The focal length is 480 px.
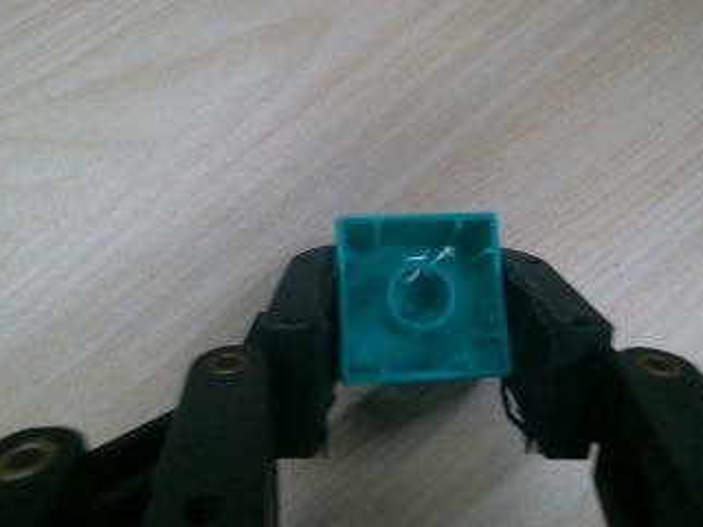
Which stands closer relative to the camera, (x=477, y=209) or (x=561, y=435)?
(x=561, y=435)

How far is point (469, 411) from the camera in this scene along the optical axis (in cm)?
10.7

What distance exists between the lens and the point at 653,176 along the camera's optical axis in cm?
12.0

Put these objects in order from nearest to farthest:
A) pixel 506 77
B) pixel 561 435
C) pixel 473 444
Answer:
1. pixel 561 435
2. pixel 473 444
3. pixel 506 77

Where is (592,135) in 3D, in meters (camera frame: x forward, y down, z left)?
(0.123, -0.034, -0.064)

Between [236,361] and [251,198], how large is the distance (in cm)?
5.7

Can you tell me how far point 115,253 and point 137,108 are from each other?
0.125 ft

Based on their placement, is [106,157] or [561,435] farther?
[106,157]

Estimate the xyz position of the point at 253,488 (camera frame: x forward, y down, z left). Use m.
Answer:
(0.050, 0.024, 0.010)

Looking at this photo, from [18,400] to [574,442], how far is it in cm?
11.5

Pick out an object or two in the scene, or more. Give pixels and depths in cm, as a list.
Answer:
- teal brick [420, 297]: 8.9 cm
- wooden table [130, 132]: 12.3 cm

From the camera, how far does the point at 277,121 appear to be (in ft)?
0.405

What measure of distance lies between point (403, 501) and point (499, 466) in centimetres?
2.3

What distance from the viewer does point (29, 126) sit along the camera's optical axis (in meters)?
0.123

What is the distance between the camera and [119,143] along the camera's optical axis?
12.2cm

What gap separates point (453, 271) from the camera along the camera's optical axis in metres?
0.092

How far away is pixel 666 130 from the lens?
0.123 meters

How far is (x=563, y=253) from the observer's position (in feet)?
0.379
